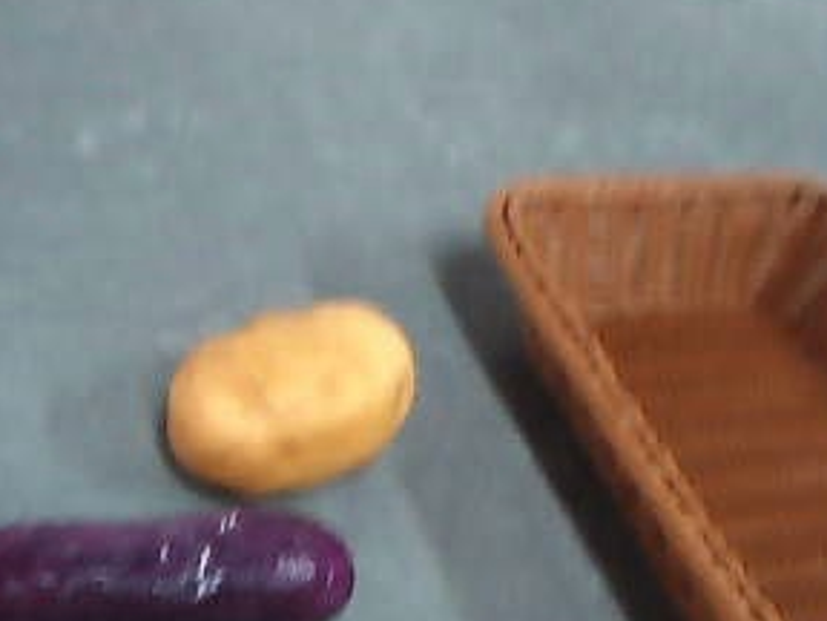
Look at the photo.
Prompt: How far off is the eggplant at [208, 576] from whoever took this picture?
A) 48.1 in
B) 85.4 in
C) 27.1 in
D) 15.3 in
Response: D

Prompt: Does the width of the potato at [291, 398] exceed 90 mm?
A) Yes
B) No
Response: B

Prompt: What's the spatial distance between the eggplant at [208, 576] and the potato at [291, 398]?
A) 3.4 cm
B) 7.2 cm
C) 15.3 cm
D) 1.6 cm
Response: B

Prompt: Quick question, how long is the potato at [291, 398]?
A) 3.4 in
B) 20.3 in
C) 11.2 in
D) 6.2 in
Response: A

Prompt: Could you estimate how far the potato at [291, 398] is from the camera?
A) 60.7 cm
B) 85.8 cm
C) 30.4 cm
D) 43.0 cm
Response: D

